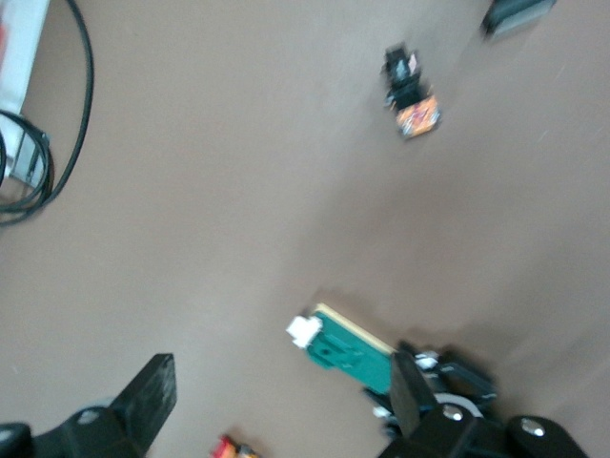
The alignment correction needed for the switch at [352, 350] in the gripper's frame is 6.2 centimeters to the right and 9.8 centimeters down.
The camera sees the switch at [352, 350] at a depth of 40.2 centimeters.
